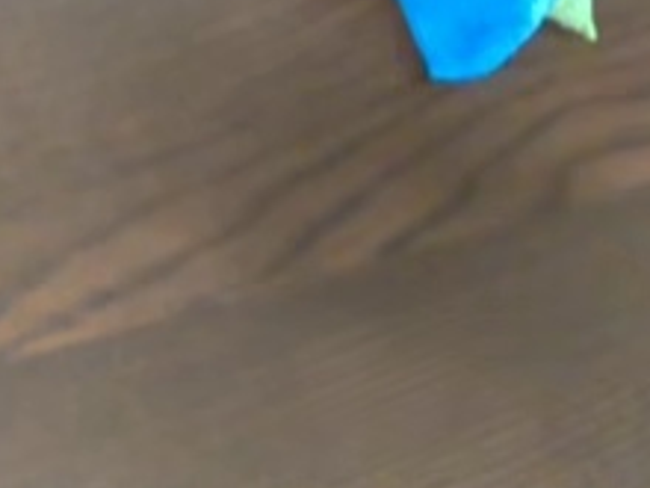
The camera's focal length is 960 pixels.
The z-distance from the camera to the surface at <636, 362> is 361 millimetres.
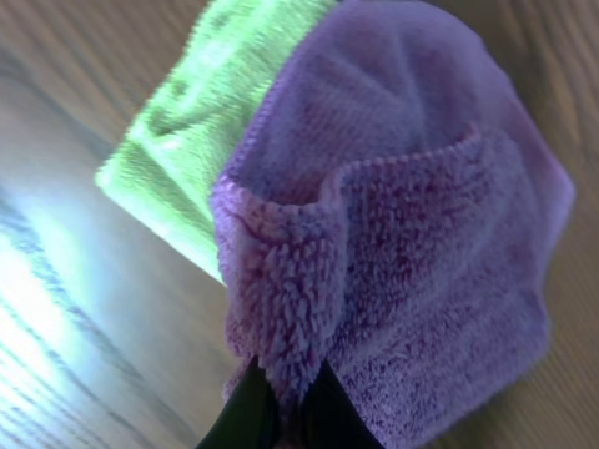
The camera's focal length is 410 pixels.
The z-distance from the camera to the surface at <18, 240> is 159 millimetres.
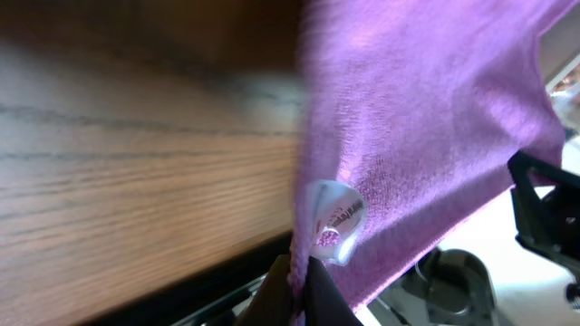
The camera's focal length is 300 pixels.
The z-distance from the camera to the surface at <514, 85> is 238 millimetres.
